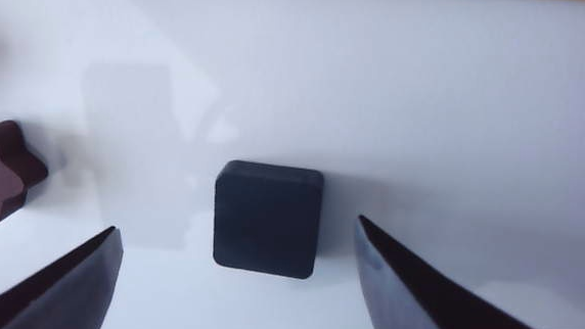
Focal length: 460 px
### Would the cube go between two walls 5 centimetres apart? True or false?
True.

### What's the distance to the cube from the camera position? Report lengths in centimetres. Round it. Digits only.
14

